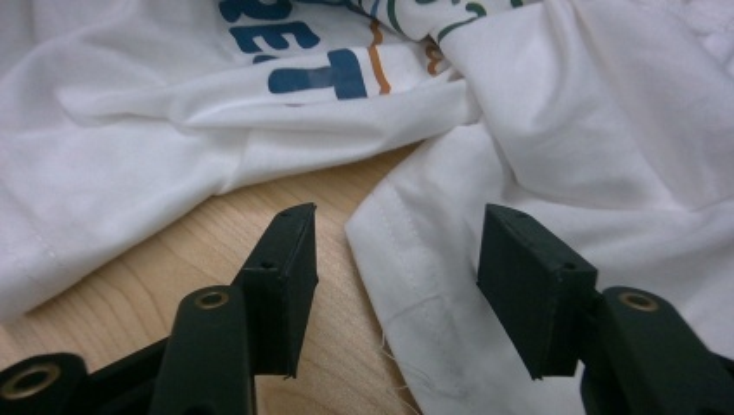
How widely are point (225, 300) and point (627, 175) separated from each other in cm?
10.0

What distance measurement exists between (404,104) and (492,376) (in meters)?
0.074

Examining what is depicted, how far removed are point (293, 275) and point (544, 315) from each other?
0.047 m

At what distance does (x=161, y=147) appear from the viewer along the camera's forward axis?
0.114 metres

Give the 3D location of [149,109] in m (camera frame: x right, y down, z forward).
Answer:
(-0.068, -0.031, 0.117)

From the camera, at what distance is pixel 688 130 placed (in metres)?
0.096

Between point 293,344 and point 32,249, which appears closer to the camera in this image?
point 293,344

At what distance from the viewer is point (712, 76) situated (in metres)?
0.097

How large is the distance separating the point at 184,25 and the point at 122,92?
0.136 ft

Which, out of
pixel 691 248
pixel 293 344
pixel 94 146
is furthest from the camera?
pixel 94 146

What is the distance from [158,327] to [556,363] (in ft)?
0.344

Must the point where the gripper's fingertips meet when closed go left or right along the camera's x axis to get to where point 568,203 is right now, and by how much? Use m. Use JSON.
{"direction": "right", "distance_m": 0.045}

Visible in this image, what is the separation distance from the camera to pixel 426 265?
0.094 m

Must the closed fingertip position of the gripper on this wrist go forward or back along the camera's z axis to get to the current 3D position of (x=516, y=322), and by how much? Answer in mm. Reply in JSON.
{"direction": "back", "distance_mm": 36}

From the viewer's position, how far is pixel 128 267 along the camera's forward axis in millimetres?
118

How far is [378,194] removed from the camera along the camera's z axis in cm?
10.1

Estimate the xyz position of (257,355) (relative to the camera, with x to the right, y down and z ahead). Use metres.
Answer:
(-0.020, 0.027, 0.068)

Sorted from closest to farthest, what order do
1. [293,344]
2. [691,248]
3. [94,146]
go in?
[293,344] → [691,248] → [94,146]

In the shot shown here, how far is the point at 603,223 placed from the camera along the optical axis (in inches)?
3.74

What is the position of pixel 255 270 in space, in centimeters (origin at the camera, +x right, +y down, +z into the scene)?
(-2.0, 1.2, 6.8)

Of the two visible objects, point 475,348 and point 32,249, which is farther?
point 32,249

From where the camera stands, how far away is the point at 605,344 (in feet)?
0.197

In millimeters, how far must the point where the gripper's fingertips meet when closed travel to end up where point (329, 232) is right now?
26

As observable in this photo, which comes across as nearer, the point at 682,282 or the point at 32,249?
the point at 682,282

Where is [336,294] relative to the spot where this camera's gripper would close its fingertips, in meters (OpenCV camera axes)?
(-0.018, 0.021, 0.005)

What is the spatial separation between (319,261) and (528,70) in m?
0.084

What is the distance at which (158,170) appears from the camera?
11.0cm
